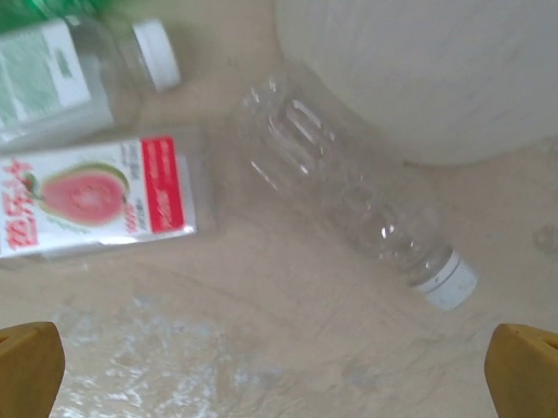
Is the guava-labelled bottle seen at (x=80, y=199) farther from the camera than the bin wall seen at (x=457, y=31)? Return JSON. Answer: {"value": true}
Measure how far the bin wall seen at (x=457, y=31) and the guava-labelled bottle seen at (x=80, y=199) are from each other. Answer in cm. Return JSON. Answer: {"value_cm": 18.6}
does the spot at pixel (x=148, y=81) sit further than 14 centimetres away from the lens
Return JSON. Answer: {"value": true}
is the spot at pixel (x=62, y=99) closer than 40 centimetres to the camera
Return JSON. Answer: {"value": true}
